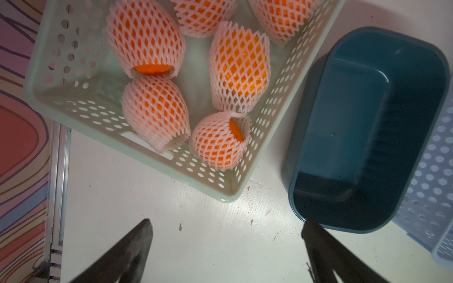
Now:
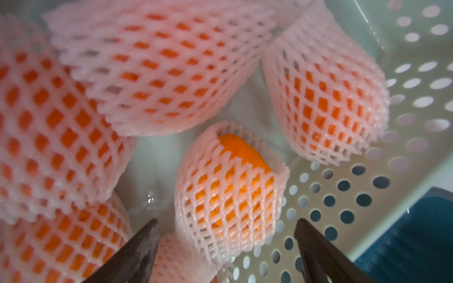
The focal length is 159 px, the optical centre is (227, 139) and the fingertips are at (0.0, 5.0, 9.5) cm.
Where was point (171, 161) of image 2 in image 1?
[203, 72]
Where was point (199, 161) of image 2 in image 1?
[221, 34]
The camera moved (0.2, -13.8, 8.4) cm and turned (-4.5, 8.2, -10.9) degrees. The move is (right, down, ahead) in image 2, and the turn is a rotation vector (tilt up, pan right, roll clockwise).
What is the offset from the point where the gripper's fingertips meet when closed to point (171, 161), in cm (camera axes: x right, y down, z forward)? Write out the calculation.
Same point in image 1: (203, 72)
Lens distortion: small, but non-square pixels can throw off triangulation
Estimated depth ≈ 14.4 cm
Right of the camera = (x - centre x) · depth / focal length = (171 - 227) · 14.4 / 159 = -5.1 cm
Down from the camera = (y - centre y) · depth / focal length = (161 - 139) · 14.4 / 159 = 2.0 cm
Offset = (right, down, depth) - fingertips = (-5.1, 2.0, 14.4) - (0.0, 5.0, 9.5) = (-5.1, -3.0, 4.9) cm
Between the fingers? no
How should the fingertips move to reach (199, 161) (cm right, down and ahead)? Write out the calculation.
Same point in image 1: (221, 34)
Lens distortion: small, but non-square pixels can throw off triangulation
Estimated depth ≈ 9.6 cm
Right of the camera = (x - centre x) · depth / focal length = (199 - 227) · 9.6 / 159 = -1.7 cm
Down from the camera = (y - centre y) · depth / focal length = (161 - 139) · 9.6 / 159 = 1.3 cm
Offset = (right, down, depth) - fingertips = (-1.7, 1.3, 9.6) - (0.0, 5.0, 9.5) = (-1.7, -3.7, 0.1) cm
Between the fingers? no
